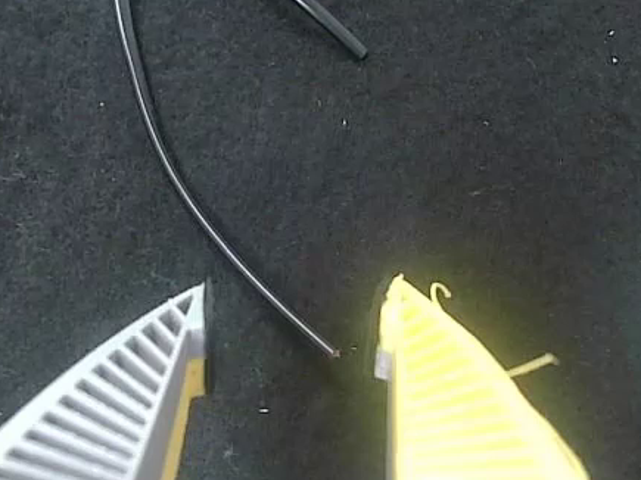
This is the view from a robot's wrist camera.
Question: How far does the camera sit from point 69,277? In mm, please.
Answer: 167

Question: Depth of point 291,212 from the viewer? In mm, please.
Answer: 184

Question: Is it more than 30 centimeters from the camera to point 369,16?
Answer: nope

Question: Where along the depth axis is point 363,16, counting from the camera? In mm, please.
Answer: 206

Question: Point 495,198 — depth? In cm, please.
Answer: 19.8

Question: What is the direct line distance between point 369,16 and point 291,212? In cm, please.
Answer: 7.0

